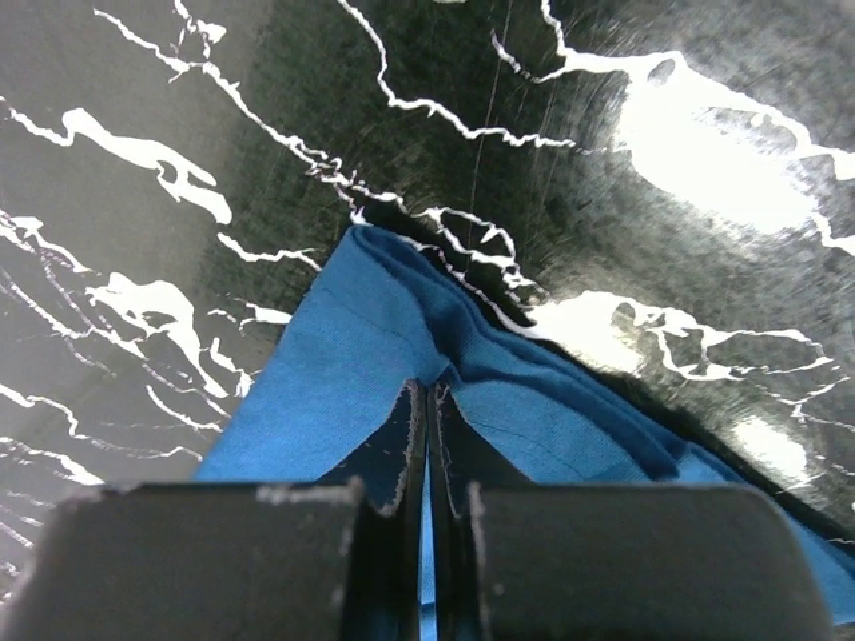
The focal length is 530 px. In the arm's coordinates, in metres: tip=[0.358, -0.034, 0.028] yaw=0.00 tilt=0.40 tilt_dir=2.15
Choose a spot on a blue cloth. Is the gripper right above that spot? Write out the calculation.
Blue cloth: at (381, 321)
Spot straight below the gripper: (432, 380)
Offset right in the image ~ -0.016 m
Offset up in the image ~ 0.016 m
Image right, in the arm's axes = (cos(yaw), sin(yaw)) = (cos(0.00), sin(0.00)) = (1.000, 0.000)
Image up, in the arm's axes = (-sin(yaw), cos(yaw)) = (0.000, 1.000)
Move = offset right * image right + offset up * image up = -0.016 * (1.000, 0.000) + 0.016 * (0.000, 1.000) = (-0.016, 0.016) m
Goal = tip + move = (0.358, -0.034) + (-0.016, 0.016) = (0.342, -0.018) m
Length of the move = sqrt((-0.016)**2 + 0.016**2) = 0.023 m
Lined up (within 0.02 m)? 0.023 >= 0.02, so no
